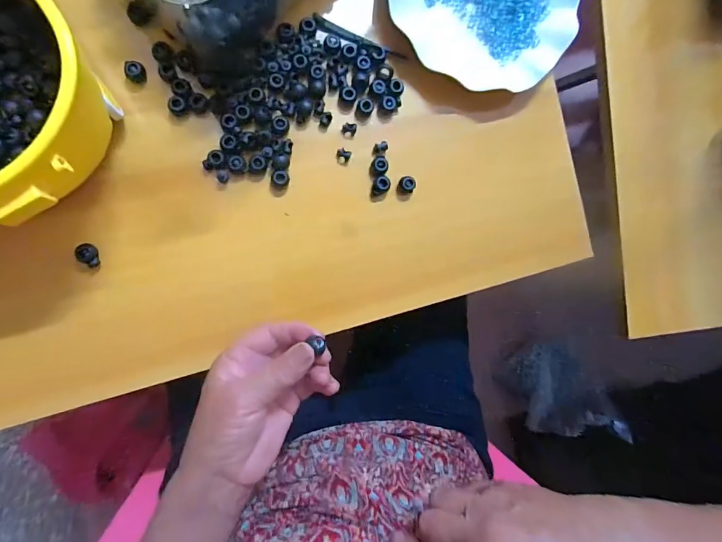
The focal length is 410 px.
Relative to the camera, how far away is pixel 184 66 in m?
0.336

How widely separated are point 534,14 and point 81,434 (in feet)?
2.565

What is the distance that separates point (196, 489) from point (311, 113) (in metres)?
0.305

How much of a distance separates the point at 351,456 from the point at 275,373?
0.529 ft

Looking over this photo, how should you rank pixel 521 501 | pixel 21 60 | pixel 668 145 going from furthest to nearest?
1. pixel 668 145
2. pixel 21 60
3. pixel 521 501

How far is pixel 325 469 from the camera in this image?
1.222ft

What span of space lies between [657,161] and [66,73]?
0.501 metres

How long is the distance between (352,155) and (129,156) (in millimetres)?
186

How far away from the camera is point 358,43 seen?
0.366 m

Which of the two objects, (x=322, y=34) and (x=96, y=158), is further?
(x=322, y=34)

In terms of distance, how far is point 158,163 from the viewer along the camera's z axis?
0.335 m

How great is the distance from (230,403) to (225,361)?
0.040m

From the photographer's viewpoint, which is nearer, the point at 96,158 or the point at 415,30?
the point at 96,158

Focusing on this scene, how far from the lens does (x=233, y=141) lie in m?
0.340

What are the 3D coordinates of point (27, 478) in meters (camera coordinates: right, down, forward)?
(-0.628, 0.388, 0.760)

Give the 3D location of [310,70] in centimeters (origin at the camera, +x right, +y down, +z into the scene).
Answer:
(-4.4, -17.4, 35.5)

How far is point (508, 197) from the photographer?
1.348ft

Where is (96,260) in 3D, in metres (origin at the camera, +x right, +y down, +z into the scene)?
(-0.214, -0.008, 0.328)

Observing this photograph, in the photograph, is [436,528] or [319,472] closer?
[436,528]

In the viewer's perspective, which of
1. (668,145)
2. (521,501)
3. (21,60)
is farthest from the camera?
(668,145)

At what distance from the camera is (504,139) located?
0.401 meters

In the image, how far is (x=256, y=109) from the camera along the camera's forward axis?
34.5cm

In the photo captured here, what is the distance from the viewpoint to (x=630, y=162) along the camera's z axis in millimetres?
423
